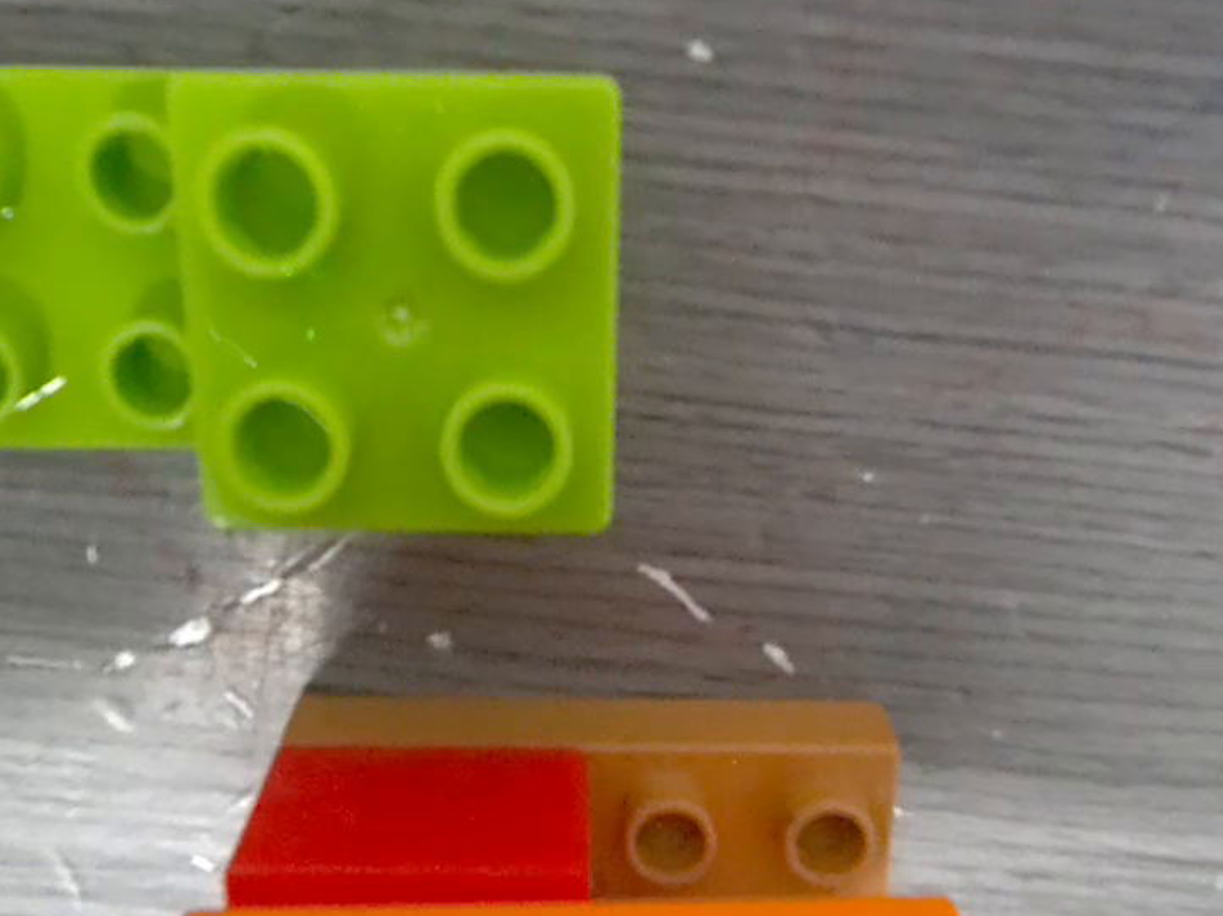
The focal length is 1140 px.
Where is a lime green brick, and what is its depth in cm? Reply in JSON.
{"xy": [397, 215], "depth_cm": 7.7}
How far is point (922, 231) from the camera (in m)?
0.106
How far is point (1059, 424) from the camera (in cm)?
11.1
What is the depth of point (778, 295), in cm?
10.8
